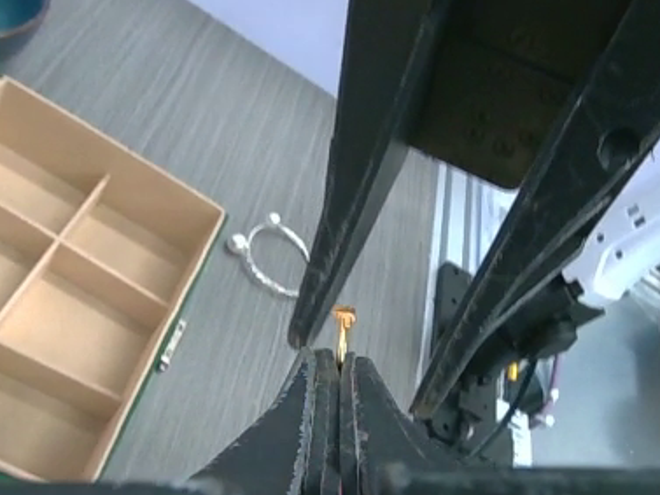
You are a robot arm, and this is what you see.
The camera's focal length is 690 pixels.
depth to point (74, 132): 460 mm
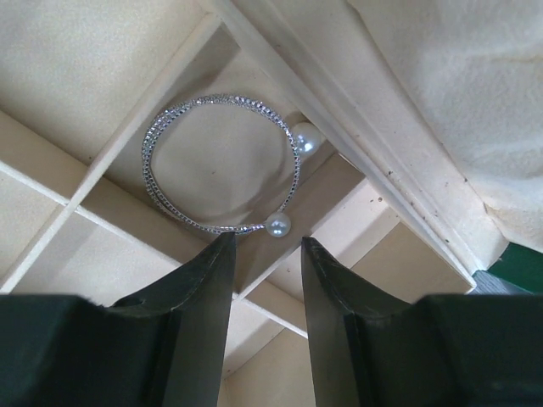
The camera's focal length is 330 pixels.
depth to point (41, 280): 155 mm
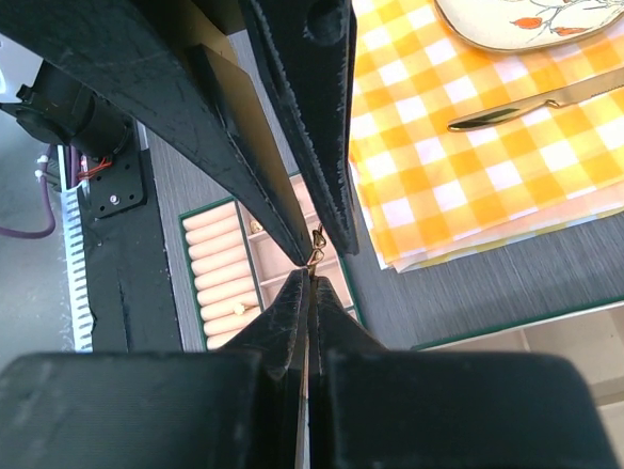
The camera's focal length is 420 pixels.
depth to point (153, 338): 440 mm
